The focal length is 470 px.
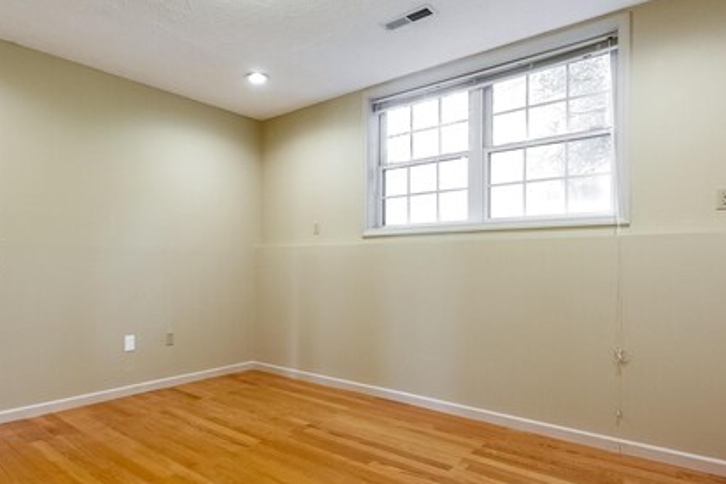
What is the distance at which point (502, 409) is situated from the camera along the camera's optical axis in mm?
3269

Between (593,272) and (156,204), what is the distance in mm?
3277

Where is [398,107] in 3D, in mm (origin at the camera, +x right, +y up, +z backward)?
(265, 1110, -4033)

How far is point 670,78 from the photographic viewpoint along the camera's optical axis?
288cm

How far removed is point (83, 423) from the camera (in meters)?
2.88

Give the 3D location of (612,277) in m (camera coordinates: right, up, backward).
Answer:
(1.42, -0.22, -2.95)

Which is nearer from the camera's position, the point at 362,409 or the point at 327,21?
the point at 327,21

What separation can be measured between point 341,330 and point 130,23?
2809 millimetres

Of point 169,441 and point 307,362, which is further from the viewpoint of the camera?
point 307,362

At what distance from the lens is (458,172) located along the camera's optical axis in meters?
3.70

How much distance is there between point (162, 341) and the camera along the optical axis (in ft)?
12.6

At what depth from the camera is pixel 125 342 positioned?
354 cm

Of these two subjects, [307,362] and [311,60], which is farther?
[307,362]

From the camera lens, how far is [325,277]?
4.24 metres

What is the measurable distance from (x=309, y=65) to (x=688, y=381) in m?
3.08

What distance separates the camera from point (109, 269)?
11.4 ft

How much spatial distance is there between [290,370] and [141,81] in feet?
9.50

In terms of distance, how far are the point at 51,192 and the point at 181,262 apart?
1214 mm

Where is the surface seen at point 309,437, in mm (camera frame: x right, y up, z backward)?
(-349, -1224, -2864)

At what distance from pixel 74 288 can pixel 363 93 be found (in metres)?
2.81

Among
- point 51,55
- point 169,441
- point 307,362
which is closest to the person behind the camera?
point 169,441

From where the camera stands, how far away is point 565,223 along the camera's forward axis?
313 cm

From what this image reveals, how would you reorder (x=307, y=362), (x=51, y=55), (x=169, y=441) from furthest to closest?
1. (x=307, y=362)
2. (x=51, y=55)
3. (x=169, y=441)
